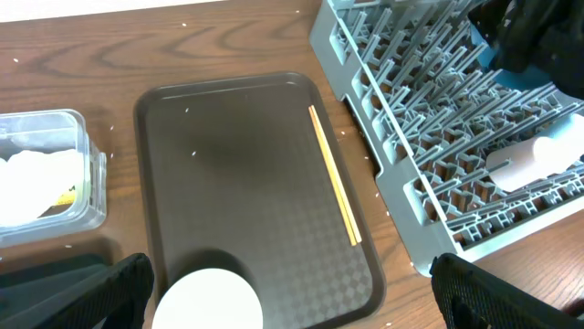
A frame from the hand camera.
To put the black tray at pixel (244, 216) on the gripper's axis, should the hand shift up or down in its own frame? down
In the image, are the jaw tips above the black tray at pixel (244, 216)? no
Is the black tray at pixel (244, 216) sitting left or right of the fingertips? left
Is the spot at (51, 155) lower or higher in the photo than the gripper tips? higher
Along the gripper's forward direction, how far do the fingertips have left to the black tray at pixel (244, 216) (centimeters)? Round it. 28
